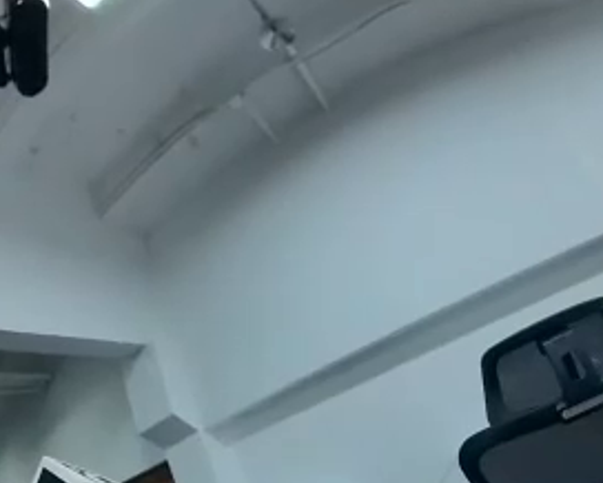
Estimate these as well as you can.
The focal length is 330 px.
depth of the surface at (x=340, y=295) 176 centimetres
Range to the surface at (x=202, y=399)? 196 centimetres
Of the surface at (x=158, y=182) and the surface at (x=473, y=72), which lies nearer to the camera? the surface at (x=473, y=72)
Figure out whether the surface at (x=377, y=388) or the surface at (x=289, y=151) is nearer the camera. the surface at (x=377, y=388)
